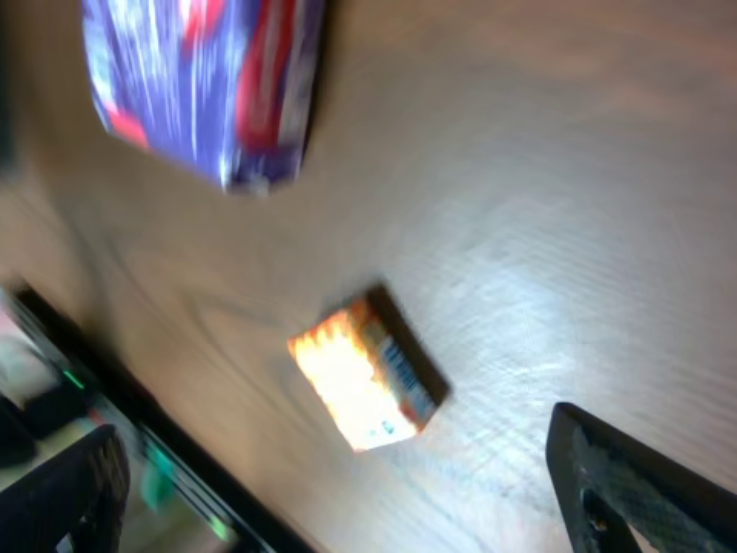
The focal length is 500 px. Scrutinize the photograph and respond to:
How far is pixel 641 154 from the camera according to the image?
0.176 meters

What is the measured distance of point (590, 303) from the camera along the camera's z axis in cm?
20.5

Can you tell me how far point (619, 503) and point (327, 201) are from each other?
207 millimetres

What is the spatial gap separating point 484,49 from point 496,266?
87 millimetres

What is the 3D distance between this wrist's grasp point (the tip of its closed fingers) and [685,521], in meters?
0.057

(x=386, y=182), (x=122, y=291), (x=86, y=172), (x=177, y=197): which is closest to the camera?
(x=386, y=182)

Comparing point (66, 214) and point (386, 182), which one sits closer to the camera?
point (386, 182)

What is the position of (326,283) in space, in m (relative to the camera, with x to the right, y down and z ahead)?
(-0.025, 0.004, 0.284)

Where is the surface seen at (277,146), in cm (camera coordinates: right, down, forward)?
(-4.4, -6.2, 23.6)

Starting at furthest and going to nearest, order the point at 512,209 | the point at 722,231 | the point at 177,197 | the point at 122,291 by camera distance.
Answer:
the point at 122,291 > the point at 177,197 > the point at 512,209 > the point at 722,231

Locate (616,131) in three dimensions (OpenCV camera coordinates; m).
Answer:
(0.084, -0.050, 0.178)

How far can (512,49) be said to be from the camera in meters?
0.187

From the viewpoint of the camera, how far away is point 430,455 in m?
0.286

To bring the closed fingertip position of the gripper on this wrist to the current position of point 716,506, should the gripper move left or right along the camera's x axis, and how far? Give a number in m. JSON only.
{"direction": "right", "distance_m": 0.050}

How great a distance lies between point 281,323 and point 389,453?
10.5 centimetres

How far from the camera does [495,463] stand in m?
0.261

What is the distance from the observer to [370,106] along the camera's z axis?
0.745 feet

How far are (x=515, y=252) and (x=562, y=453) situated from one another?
12.9cm

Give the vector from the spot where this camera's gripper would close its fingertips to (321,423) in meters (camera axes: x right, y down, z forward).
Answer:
(-0.023, 0.064, 0.241)

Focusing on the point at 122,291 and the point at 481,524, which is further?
the point at 122,291

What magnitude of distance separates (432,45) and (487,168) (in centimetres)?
5.4

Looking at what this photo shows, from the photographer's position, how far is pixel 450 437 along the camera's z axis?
273 millimetres

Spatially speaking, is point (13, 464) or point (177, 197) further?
point (13, 464)

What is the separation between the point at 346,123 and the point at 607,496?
196 mm

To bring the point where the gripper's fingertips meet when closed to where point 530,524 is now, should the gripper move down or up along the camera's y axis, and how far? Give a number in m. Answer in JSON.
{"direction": "down", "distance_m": 0.092}

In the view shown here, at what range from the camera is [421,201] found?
23.1 centimetres

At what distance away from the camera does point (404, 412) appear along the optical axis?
0.815 ft
